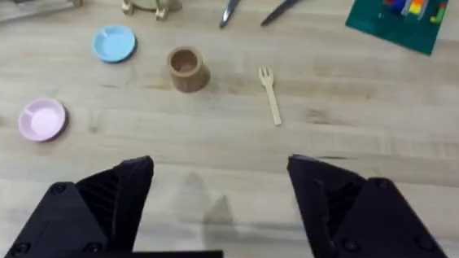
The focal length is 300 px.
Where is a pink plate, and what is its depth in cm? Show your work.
Pixel: (42, 120)
Edge pixels: (18, 120), (67, 120)
Size in the image = 67 - 18 = 49 px
Real size ≈ 8.5 cm
Depth = focal length × real size / size in the image = 300 × 8.5 / 49 = 52.0 cm
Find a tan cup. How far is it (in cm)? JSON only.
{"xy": [188, 69], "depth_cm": 51.2}
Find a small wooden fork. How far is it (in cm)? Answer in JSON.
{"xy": [270, 93], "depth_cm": 52.3}
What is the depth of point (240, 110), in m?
0.518
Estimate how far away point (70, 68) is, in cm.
55.1
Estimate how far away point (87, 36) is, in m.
0.571
